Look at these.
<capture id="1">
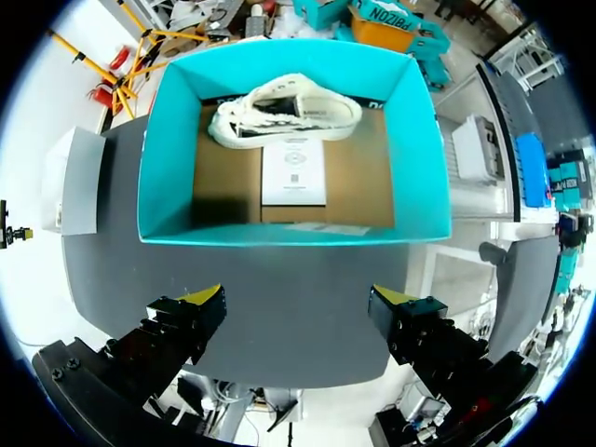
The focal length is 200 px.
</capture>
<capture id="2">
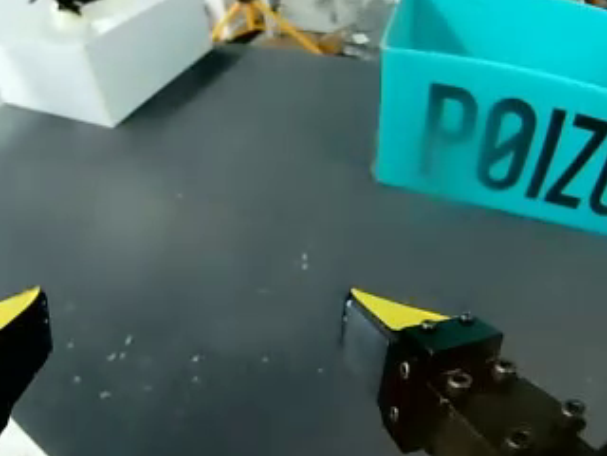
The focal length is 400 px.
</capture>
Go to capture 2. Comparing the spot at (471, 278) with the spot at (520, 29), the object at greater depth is the spot at (520, 29).
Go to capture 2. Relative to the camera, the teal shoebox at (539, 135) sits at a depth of 32 centimeters.
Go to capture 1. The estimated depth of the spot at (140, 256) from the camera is 35 centimeters.
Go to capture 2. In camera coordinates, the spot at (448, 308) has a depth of 33 centimeters.
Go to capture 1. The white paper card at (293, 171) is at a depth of 35 centimeters.
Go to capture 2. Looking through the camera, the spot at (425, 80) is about 32 centimeters away.
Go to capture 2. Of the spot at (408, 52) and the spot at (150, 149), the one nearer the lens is the spot at (408, 52).
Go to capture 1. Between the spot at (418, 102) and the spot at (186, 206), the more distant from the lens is the spot at (186, 206).
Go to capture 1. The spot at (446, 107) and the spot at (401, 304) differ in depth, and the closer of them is the spot at (401, 304).
